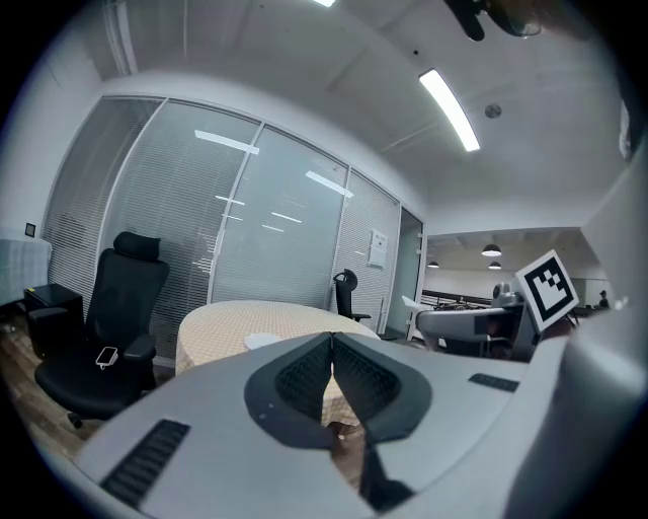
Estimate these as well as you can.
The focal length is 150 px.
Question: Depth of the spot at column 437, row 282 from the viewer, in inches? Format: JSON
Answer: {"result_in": 142.6}

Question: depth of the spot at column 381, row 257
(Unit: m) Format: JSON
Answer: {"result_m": 1.966}

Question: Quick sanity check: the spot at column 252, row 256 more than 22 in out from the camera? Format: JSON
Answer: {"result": true}

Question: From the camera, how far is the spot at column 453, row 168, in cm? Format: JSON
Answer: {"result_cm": 234.7}

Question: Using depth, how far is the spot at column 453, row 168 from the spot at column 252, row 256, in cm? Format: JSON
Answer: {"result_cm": 391.1}

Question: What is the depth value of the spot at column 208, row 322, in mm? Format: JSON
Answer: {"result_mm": 533}

